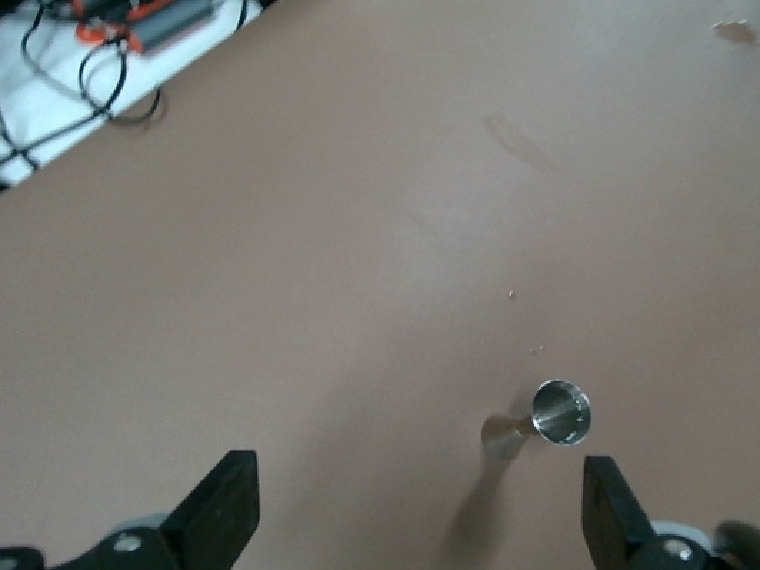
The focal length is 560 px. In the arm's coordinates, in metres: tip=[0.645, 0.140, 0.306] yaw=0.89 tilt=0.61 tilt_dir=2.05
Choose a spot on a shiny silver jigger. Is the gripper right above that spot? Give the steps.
Shiny silver jigger: pixel (560, 409)
Where the gripper would land: (339, 525)
Offset right in the image ≈ 0.155 m
Offset up in the image ≈ 0.078 m
Image right, in the arm's axes = (cos(yaw), sin(yaw)) = (cos(0.89), sin(0.89)) = (0.629, 0.777)
Image up, in the arm's axes = (-sin(yaw), cos(yaw)) = (-0.777, 0.629)
Move = offset right × image right + offset up × image up = 0.155 × (0.629, 0.777) + 0.078 × (-0.777, 0.629) = (0.037, 0.169) m
Target = tip + move = (0.645, 0.140) + (0.037, 0.169) = (0.682, 0.309) m
Length of the move = √(0.037² + 0.169²) = 0.173 m
Lined up (within 0.02 m)? 0.173 ≥ 0.02, so no
